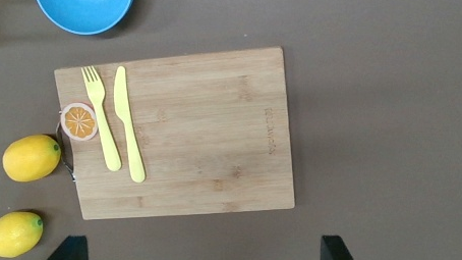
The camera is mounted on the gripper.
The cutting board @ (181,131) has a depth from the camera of 22.7 in.
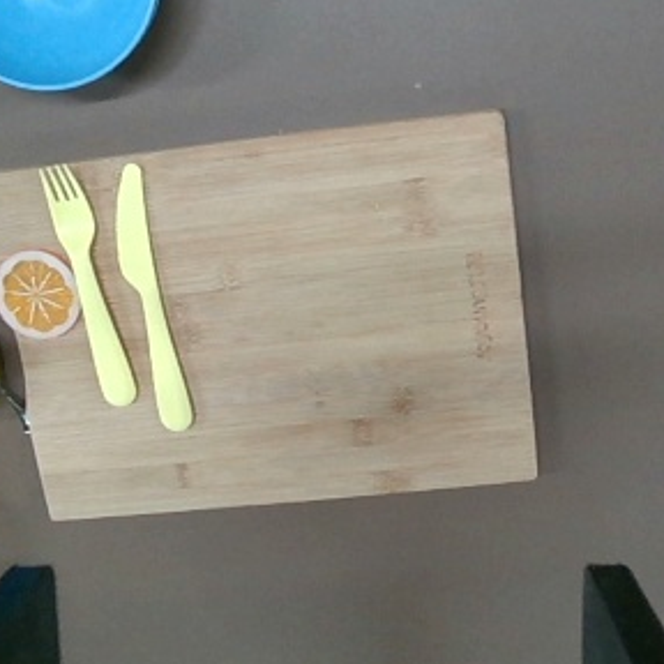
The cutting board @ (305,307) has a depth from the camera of 22.2 in.
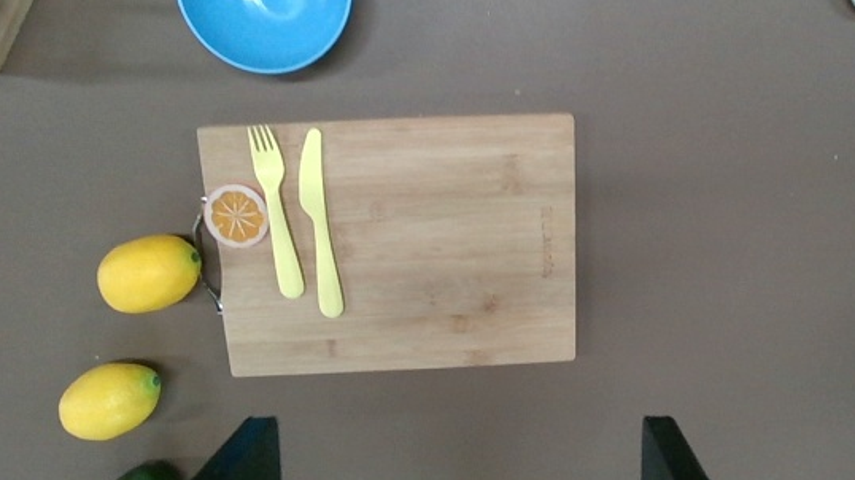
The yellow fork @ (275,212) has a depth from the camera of 21.5 in.
